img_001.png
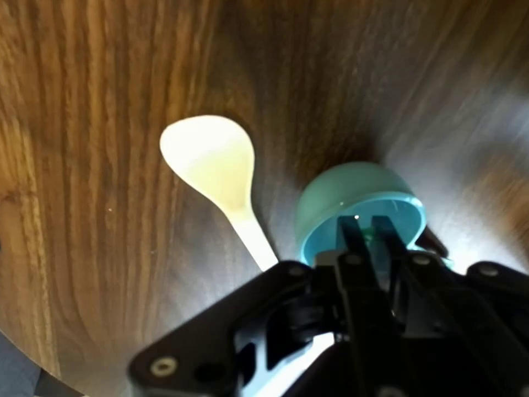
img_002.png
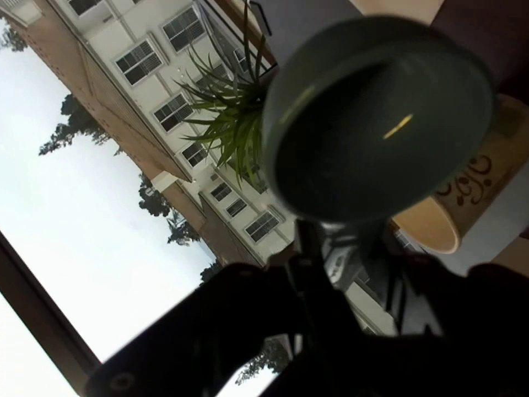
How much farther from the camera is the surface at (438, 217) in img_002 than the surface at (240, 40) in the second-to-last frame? 6.9 in
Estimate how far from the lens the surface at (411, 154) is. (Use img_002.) 4.9 in
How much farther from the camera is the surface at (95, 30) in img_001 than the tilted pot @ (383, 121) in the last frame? 1.0 in
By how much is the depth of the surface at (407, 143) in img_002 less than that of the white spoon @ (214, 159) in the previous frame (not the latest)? 2.2 in
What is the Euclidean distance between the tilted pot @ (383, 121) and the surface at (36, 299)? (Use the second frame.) 44.8 in
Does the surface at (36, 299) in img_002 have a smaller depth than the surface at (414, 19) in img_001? No
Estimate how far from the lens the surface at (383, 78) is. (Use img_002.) 4.4 in
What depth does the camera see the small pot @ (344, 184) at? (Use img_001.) 6.5 in
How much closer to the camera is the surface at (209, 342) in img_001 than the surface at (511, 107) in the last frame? 8.4 in
